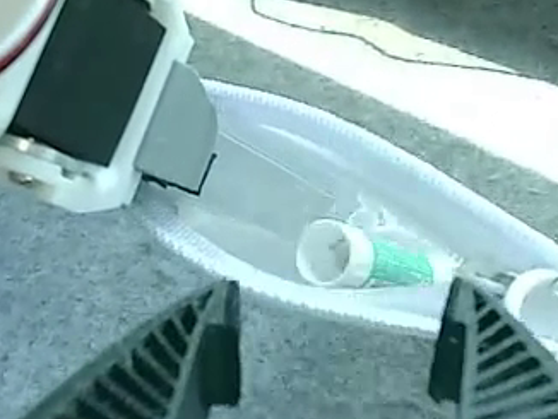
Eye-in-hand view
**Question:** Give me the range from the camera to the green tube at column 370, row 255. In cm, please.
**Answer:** 19.6 centimeters

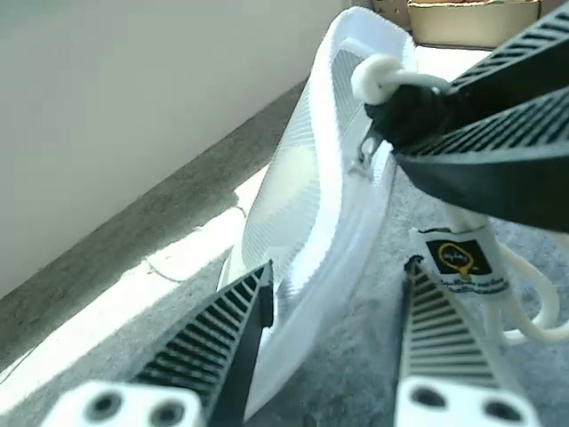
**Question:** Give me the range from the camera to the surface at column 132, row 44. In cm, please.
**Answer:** 40.9 centimeters

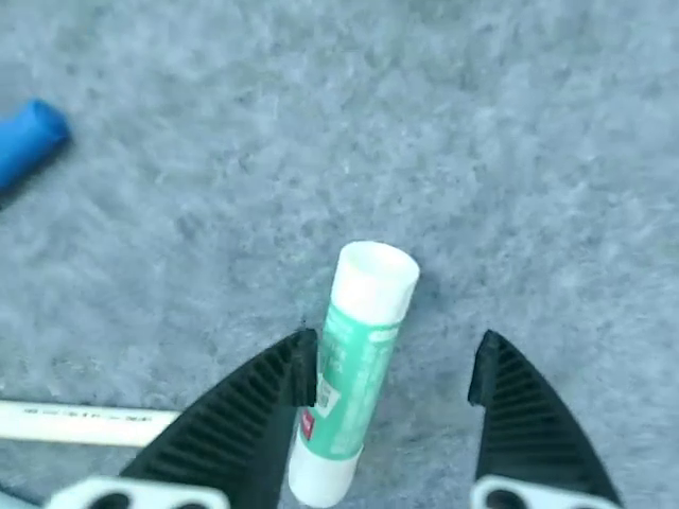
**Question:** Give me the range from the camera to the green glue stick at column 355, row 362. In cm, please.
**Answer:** 11.7 centimeters

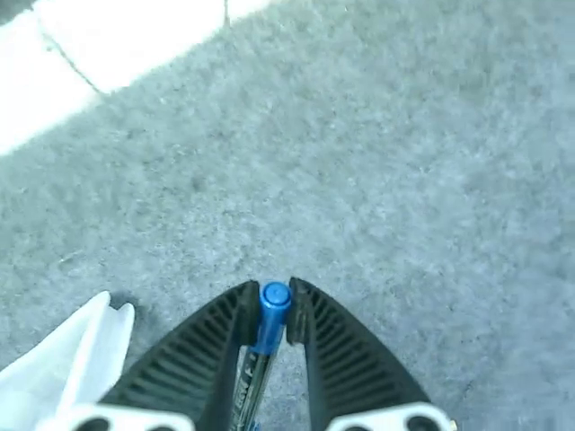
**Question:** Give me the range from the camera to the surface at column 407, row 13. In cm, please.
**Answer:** 18.5 centimeters

